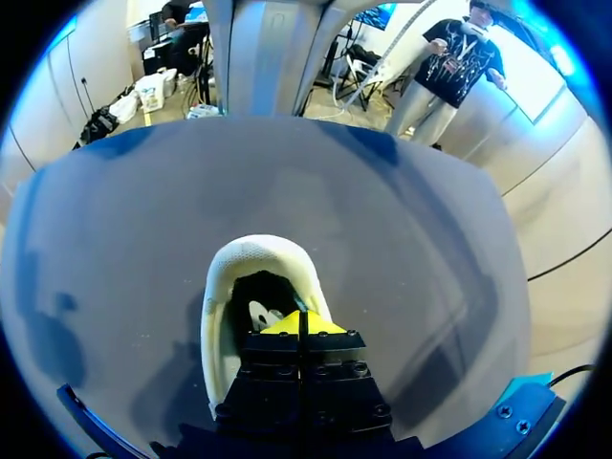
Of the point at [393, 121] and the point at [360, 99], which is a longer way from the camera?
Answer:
Between the point at [393, 121] and the point at [360, 99], the one lying at greater depth is the point at [360, 99].
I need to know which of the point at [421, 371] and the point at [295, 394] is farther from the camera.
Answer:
Of the point at [421, 371] and the point at [295, 394], the one sitting further away is the point at [421, 371].
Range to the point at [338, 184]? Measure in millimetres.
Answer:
The range from the camera to the point at [338, 184] is 254 mm.
